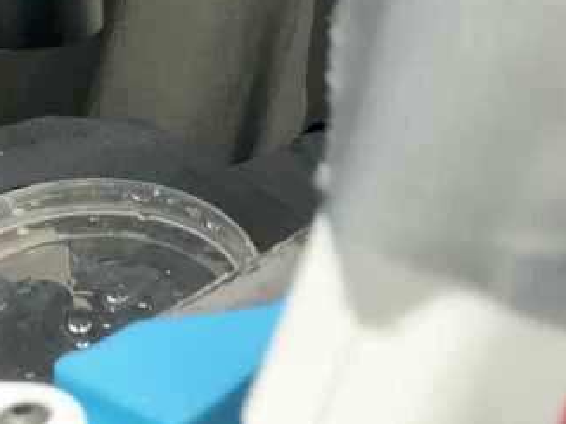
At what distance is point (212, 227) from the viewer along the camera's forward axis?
0.808ft

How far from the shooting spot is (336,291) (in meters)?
0.062

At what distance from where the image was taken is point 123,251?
0.242 metres

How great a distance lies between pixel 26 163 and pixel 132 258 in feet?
0.267

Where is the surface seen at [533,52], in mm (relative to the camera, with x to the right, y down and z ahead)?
(17, -11, 51)

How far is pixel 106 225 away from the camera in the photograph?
0.810 feet

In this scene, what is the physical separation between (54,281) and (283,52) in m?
0.972

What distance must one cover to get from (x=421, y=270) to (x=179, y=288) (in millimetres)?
181

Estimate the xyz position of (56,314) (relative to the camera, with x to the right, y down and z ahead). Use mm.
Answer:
(-62, 28, 217)

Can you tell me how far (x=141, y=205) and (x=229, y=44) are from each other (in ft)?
2.890

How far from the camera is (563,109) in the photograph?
0.052 m

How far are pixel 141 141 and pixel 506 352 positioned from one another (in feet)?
0.908

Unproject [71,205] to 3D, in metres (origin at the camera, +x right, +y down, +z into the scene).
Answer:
(-0.067, -0.002, 0.247)

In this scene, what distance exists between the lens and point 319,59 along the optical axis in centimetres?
120.6

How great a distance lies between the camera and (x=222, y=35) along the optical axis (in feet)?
3.558

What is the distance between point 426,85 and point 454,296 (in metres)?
0.015

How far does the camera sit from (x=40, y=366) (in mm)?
200

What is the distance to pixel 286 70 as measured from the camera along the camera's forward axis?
1.184 metres
